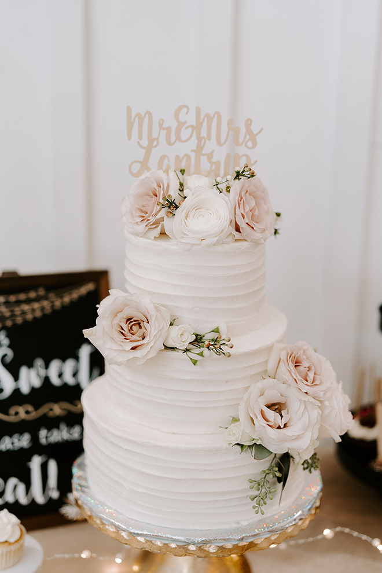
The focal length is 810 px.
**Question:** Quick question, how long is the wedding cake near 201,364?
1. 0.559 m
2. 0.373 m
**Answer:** 2

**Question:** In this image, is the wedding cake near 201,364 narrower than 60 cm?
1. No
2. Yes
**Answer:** 2

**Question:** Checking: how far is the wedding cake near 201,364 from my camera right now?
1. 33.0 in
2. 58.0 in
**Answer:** 1

